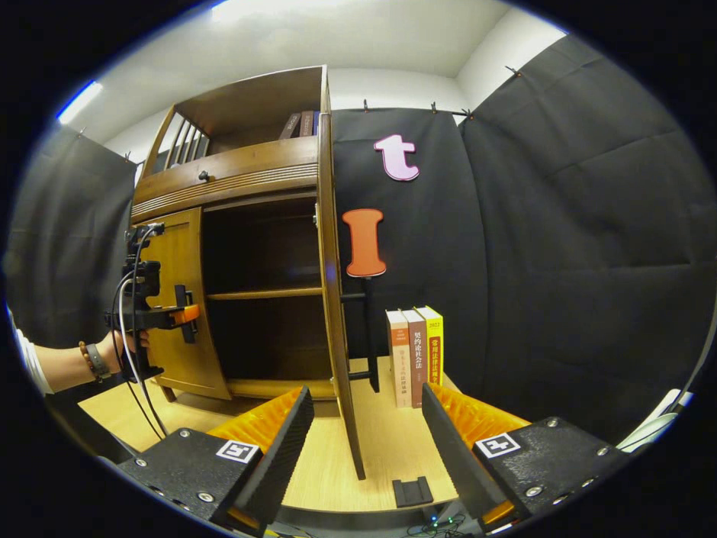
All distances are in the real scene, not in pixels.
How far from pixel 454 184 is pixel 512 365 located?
98.6 cm

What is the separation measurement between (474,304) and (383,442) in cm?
80.7

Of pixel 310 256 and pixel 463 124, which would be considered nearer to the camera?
pixel 310 256

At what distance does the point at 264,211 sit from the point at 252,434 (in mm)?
631

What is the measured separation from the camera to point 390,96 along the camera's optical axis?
112.1cm

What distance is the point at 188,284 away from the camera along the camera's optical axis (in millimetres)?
482

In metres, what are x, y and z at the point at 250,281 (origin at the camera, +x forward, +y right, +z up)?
(0.823, -0.392, -0.052)

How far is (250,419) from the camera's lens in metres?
0.094

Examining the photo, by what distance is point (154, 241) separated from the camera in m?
0.473

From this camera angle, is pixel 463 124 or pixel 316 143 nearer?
pixel 316 143

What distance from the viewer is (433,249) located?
1040 mm

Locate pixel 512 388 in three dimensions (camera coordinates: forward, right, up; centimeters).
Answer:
(81.2, 69.1, -61.0)

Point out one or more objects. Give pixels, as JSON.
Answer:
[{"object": "small black block", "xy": [412, 491]}, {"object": "wooden tabletop", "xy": [330, 481]}]

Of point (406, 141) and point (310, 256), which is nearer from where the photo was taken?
point (310, 256)

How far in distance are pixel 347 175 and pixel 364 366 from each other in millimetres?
944

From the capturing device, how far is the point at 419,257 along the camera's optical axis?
1.043 m

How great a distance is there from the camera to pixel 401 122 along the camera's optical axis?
3.501 feet

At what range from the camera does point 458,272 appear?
40.51 inches
